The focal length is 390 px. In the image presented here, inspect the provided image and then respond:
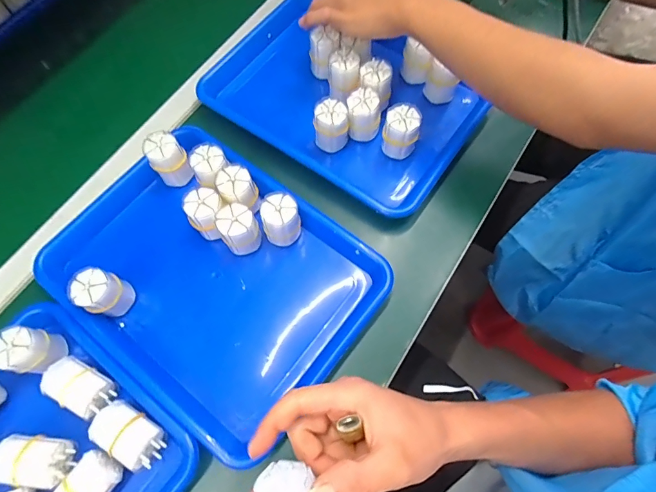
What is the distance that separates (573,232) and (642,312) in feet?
0.549

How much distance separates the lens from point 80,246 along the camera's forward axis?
0.455 m

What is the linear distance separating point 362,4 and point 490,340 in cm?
95.7

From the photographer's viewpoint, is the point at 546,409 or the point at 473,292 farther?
the point at 473,292

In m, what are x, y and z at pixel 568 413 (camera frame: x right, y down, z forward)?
(0.194, 0.134, 0.317)

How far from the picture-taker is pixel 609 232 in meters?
0.579

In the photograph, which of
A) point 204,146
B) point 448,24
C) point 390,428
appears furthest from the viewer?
point 204,146

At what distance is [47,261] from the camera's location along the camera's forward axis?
0.435 metres

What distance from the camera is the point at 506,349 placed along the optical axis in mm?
1090

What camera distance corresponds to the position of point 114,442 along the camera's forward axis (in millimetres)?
354

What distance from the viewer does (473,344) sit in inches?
43.74

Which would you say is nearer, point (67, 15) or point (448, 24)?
point (448, 24)

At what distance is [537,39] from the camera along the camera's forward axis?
328mm

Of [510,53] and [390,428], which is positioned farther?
[510,53]

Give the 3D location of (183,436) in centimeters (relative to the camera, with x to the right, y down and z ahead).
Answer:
(-13.5, 17.7, 36.7)

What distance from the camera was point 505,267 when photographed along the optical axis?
72.8cm

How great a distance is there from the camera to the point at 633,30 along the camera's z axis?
1.475m

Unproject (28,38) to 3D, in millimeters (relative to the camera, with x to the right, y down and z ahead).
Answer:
(-497, -344, 653)

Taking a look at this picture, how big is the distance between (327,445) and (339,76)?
40.3 cm

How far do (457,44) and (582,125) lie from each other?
14.1 centimetres

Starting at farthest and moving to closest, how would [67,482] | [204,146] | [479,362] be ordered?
[479,362] > [204,146] > [67,482]

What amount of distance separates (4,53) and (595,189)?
0.971 m

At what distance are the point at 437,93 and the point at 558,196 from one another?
0.882 feet
